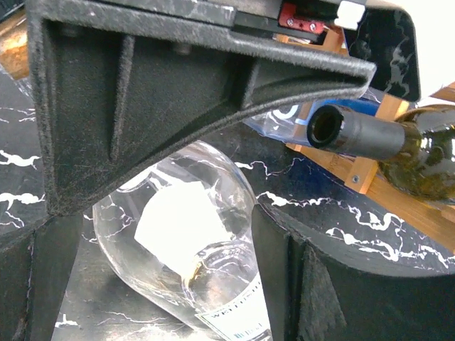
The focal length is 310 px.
- Give me the side offset to the dark bottle located at column 424, row 147, measured from the fingertips.
- right: 17.7 centimeters
- From the camera, how far is the dark bottle located at column 424, row 147?
- around 21.2 centimeters
- Which way is the wine rack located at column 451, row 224, left or right of the gripper jaws?
- right
- how far do the fingers have to go forward to get to the wine rack
- around 2.7 centimeters
